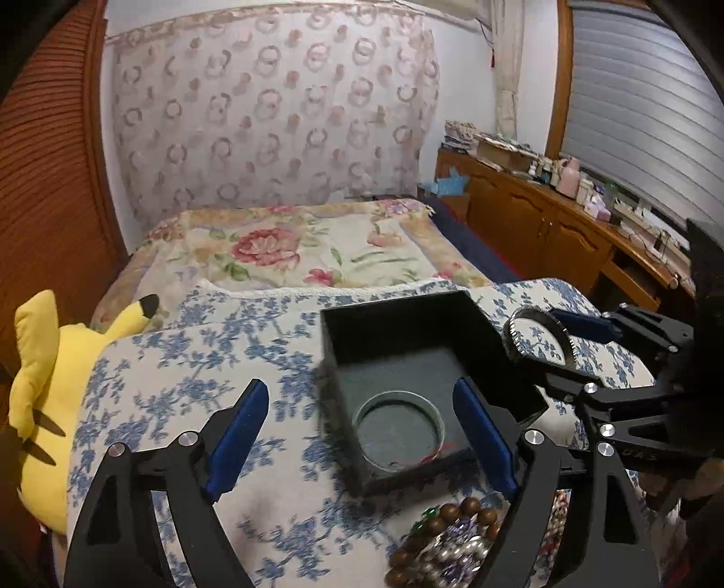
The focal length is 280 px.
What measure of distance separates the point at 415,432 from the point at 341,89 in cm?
198.8

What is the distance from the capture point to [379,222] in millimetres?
1147

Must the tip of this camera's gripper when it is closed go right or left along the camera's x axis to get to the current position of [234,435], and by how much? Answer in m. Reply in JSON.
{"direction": "left", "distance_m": 0.042}

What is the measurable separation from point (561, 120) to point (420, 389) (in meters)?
2.079

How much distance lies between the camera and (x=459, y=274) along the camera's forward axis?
0.864 metres

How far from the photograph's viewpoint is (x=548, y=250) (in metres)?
1.207

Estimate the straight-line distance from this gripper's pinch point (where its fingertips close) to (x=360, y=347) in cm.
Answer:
10.6

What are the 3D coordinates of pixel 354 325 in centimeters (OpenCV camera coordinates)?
(-0.5, 1.4, 22.1)

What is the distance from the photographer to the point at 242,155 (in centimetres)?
152.2

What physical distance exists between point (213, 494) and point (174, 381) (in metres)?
0.197

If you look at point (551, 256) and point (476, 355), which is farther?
point (551, 256)

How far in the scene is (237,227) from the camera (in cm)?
105.7

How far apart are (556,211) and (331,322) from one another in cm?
145.3

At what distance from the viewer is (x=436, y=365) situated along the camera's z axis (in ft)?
0.794

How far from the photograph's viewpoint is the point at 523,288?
351 mm

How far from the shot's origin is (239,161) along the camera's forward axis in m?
1.540

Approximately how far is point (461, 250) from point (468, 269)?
0.160 metres

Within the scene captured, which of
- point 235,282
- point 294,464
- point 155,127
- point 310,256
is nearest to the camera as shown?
point 294,464

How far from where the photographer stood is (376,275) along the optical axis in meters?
0.846

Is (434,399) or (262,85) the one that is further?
(262,85)

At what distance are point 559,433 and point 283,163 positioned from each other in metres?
1.970

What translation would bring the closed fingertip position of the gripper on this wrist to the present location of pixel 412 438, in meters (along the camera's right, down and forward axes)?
(0.037, 0.061, 0.056)

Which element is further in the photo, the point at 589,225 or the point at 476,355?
the point at 589,225

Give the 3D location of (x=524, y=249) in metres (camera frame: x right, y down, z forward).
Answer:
(0.925, -0.330, 1.371)

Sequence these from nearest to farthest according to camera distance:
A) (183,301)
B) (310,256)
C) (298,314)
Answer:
(298,314)
(183,301)
(310,256)

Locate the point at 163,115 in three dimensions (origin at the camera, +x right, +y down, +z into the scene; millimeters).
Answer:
(-1279, -1241, 1111)

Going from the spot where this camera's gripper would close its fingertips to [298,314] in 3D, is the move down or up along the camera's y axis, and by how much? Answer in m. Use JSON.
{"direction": "up", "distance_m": 0.028}
